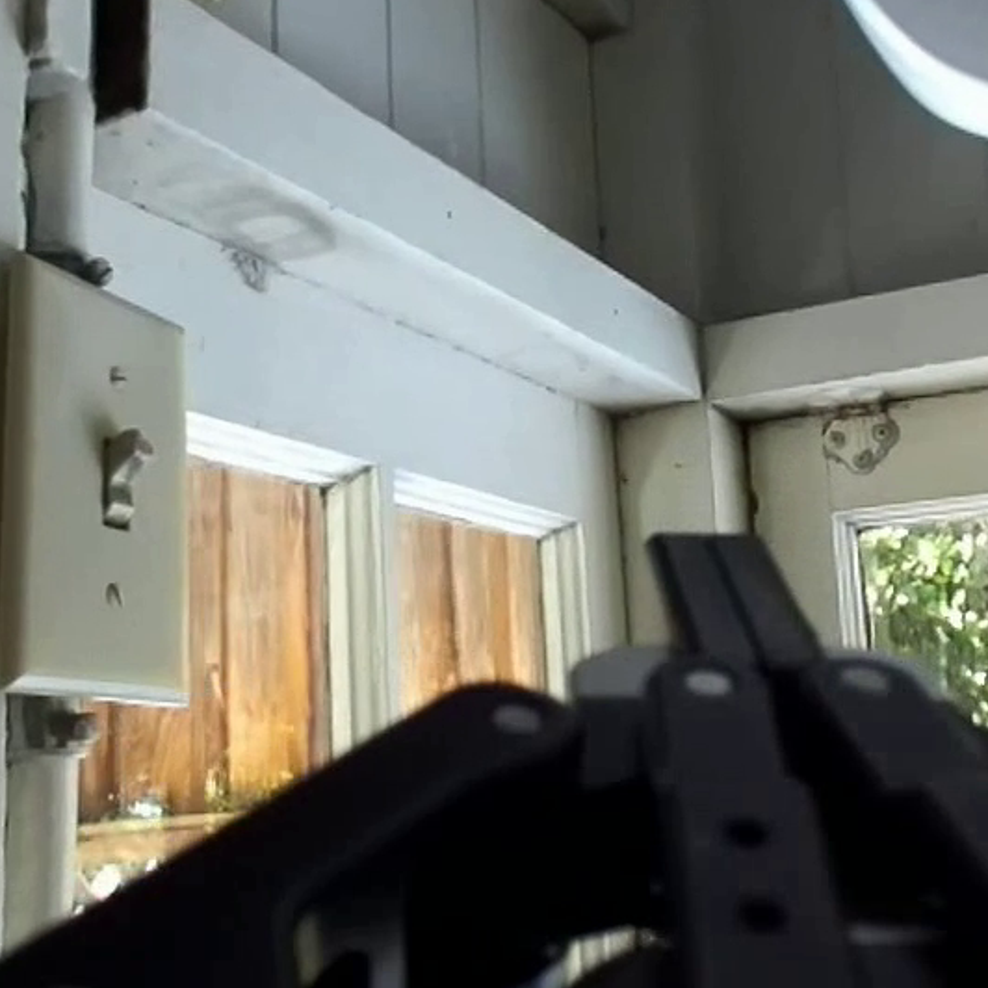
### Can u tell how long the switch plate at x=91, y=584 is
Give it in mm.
About 110mm

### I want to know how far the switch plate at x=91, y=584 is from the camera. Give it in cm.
About 35.2cm

